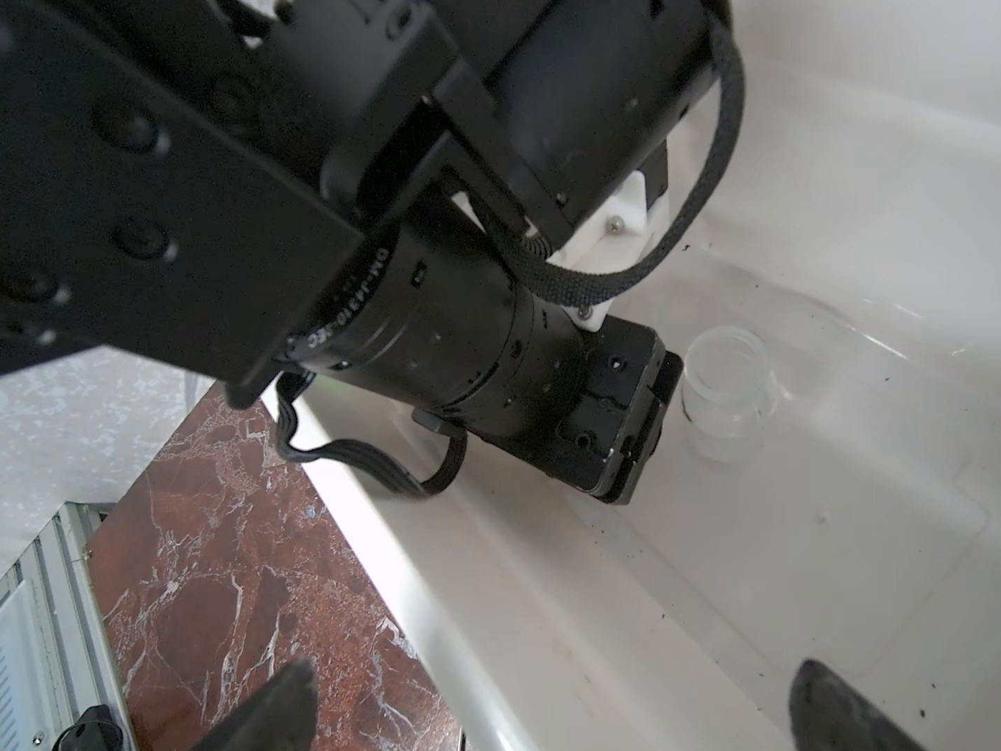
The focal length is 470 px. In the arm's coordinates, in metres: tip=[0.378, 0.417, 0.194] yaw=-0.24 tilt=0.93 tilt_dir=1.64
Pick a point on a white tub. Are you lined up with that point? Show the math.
White tub: pixel (962, 235)
Going straight down, the gripper lands at: (668, 644)
Error right in the picture ≈ 0.138 m
Error up in the picture ≈ 0.139 m
Picture right, in the arm's axes = (cos(yaw), sin(yaw)) = (cos(-0.24), sin(-0.24)) = (0.971, -0.238)
Picture up, in the arm's axes = (-sin(yaw), cos(yaw)) = (0.238, 0.971)
Move = error right × picture right + error up × picture up = 0.138 × (0.971, -0.238) + 0.139 × (0.238, 0.971) = (0.167, 0.102) m
New position = tip + move = (0.378, 0.417) + (0.167, 0.102) = (0.545, 0.519) m
Length of the move = √(0.167² + 0.102²) = 0.196 m
Lined up (within 0.02 m)? 0.196 ≥ 0.02, so no
